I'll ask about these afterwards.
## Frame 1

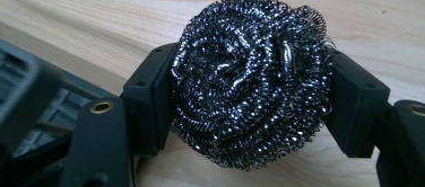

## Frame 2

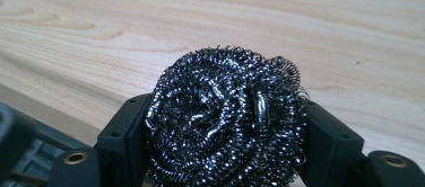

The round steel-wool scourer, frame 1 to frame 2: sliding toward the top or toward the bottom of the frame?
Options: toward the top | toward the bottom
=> toward the bottom
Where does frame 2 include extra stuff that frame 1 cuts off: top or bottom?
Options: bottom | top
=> top
